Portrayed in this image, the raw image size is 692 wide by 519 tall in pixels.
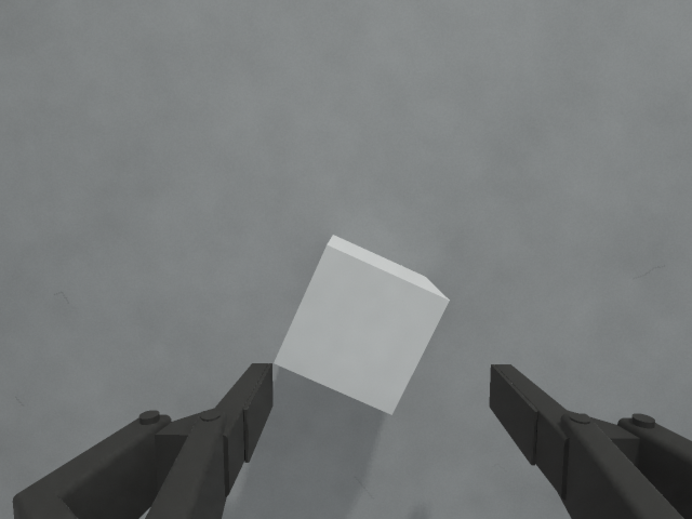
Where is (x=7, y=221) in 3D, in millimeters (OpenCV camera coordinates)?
(-146, -17, 176)

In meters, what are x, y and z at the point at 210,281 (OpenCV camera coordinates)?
(-0.059, 0.010, 0.179)

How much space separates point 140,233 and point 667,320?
232mm

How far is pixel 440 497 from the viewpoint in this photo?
0.191 metres

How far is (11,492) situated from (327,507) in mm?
150

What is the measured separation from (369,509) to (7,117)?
0.234m

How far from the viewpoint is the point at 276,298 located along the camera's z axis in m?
0.179

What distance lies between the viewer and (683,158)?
0.169 m

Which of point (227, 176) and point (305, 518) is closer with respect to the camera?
point (227, 176)

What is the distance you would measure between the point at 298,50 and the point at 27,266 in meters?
0.149

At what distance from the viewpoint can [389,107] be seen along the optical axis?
168mm

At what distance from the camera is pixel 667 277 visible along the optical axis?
176 millimetres

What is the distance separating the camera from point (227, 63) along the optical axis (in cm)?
16.6

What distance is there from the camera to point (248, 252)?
177 mm

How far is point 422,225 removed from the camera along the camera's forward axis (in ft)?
0.571

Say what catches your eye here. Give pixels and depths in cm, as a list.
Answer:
- cube (362,325): 13.5 cm

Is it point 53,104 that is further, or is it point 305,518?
point 305,518
